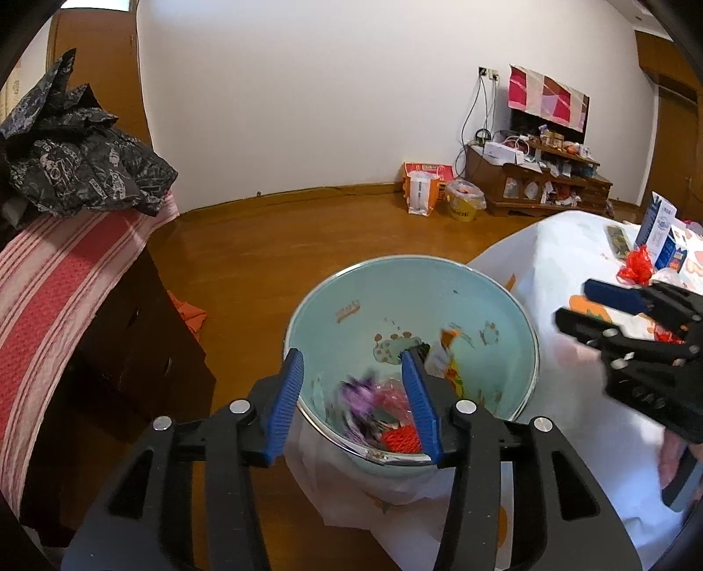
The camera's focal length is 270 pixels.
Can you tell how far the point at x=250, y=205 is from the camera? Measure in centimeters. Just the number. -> 193.1
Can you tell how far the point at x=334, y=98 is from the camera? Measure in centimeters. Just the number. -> 150.4
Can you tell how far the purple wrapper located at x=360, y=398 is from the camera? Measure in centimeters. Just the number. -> 31.4
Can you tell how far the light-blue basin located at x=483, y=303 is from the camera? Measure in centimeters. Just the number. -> 27.3
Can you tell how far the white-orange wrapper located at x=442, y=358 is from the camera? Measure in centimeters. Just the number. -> 34.2
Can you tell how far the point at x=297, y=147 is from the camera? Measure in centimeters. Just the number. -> 172.4
